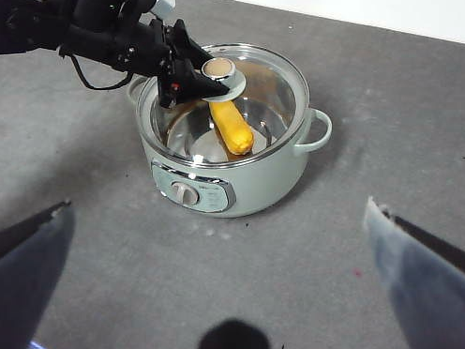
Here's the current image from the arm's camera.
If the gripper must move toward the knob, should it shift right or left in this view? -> left
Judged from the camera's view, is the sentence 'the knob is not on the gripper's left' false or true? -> false
